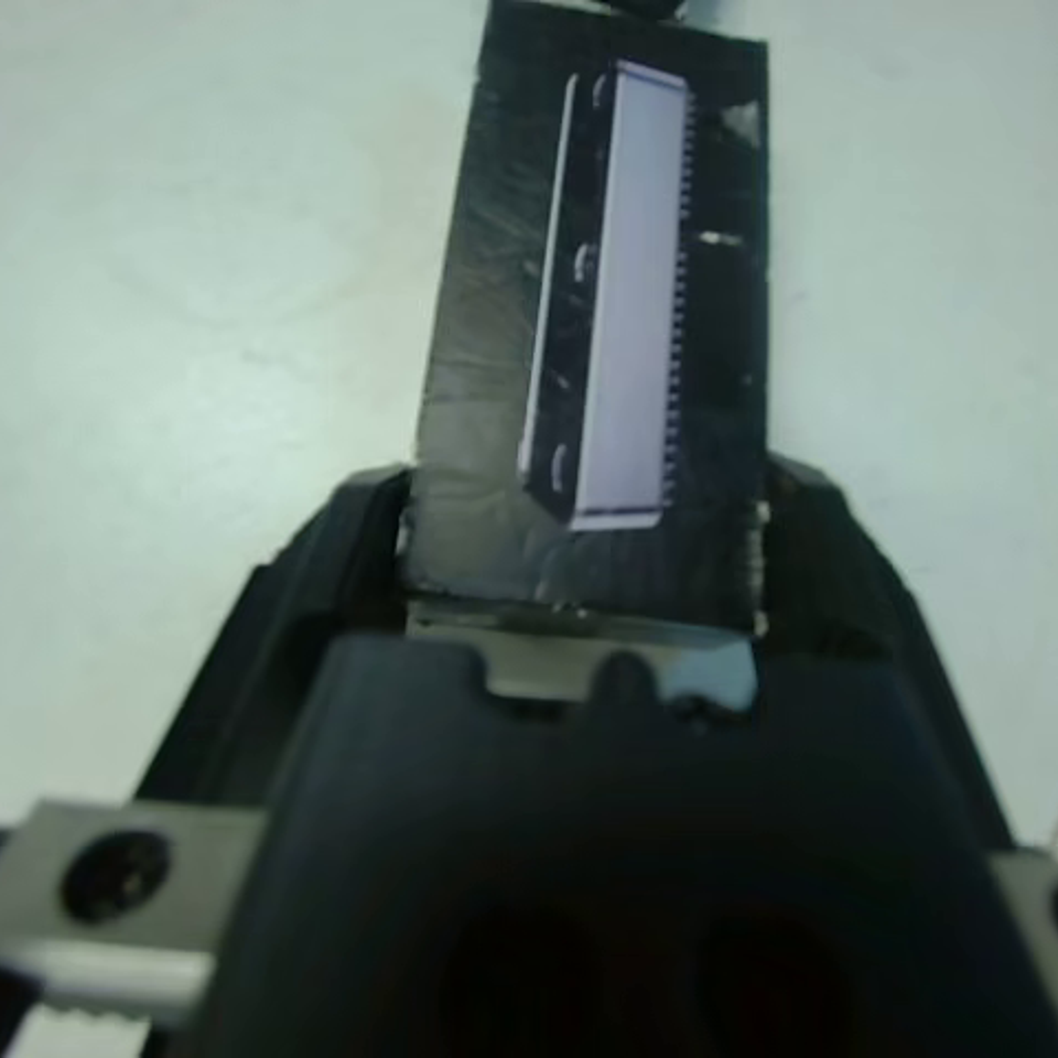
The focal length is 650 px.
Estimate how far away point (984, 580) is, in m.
0.14
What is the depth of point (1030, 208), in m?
0.17
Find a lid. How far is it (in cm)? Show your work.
Location: (613, 331)
Edge pixels: (439, 307), (767, 342)
Span in pixels = √((767 − 439)² + (342 − 307)²) = 330 px
Actual span ≈ 5.3 cm
Distance from the camera = focal length × actual span / span in pixels = 650 × 5.3 / 330 = 10.4 cm
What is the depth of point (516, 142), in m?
0.11
